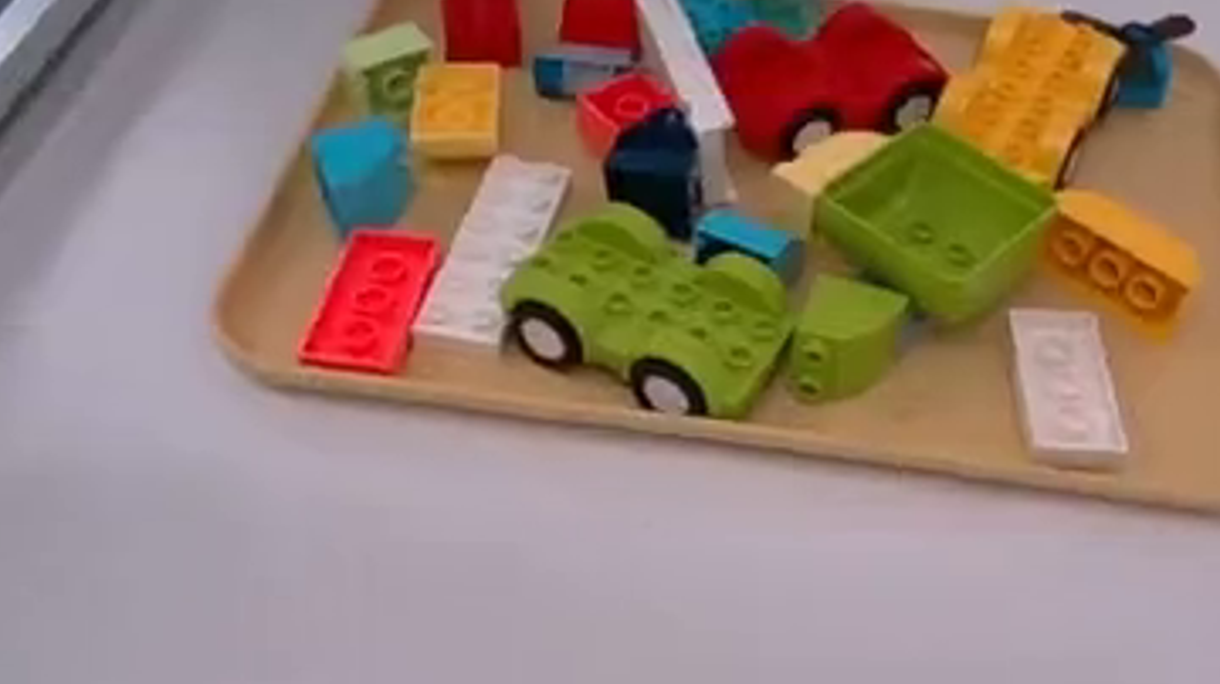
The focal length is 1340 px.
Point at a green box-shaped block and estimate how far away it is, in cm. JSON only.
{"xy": [930, 215], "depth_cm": 49.3}
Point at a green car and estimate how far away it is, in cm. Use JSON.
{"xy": [615, 299], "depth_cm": 45.6}
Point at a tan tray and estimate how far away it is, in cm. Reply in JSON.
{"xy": [1208, 397], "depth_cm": 47.6}
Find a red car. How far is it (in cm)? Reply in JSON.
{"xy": [862, 76], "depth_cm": 54.3}
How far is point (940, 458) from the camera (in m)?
0.439
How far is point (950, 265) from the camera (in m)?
0.481
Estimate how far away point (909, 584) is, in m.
0.419
